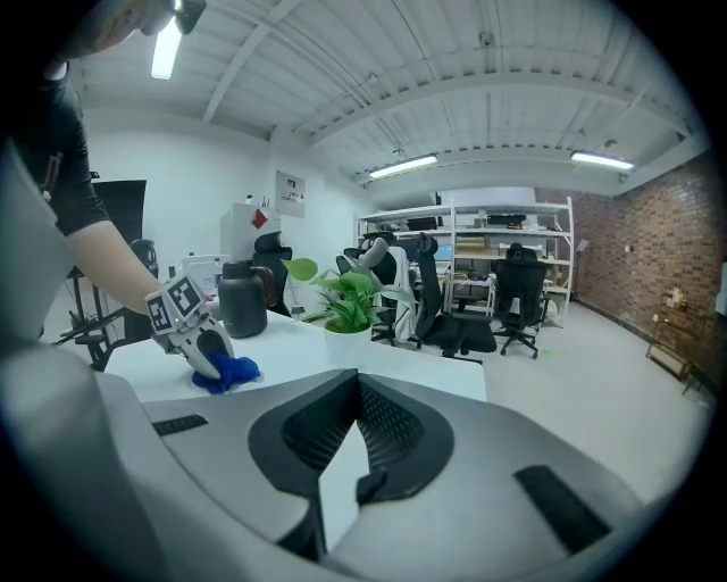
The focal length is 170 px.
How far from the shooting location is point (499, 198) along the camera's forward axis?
11.377 feet

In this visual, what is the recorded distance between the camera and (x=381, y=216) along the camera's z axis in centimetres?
333.4

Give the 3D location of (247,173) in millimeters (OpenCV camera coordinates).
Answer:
(-1413, -1391, 1656)

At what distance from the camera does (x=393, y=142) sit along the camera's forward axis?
7.328 ft

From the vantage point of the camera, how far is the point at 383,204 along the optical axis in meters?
4.083

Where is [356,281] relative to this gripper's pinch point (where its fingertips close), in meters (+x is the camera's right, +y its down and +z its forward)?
(-0.002, -0.060, 0.175)

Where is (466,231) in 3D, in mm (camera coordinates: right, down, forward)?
(1649, -857, 2381)

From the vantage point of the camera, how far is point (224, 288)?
0.392 meters

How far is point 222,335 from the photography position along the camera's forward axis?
11.06 inches

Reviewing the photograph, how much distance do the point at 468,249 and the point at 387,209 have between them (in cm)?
271.6

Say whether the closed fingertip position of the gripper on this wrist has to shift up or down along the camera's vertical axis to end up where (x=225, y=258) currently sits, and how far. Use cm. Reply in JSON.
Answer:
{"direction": "up", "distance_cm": 21.9}

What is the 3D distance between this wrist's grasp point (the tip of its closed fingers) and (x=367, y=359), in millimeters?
256

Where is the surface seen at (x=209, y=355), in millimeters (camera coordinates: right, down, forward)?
(-288, 132, 248)

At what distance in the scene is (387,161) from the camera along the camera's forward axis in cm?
287.3

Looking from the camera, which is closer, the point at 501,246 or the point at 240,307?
the point at 240,307

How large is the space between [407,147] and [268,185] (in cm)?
228.7

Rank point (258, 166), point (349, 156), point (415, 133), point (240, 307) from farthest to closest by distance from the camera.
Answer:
point (349, 156)
point (415, 133)
point (258, 166)
point (240, 307)

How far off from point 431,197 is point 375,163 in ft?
4.938

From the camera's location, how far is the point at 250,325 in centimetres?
42.9

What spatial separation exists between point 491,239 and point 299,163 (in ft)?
10.425

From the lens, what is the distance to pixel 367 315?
0.319 metres

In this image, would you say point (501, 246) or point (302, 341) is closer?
point (302, 341)

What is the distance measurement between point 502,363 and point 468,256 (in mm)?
1634

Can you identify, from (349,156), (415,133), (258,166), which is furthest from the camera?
(349,156)

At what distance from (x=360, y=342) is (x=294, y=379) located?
0.142 metres

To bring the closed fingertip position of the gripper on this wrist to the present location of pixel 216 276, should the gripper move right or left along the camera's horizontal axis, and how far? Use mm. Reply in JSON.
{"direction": "left", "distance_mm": 846}

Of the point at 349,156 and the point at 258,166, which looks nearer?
the point at 258,166
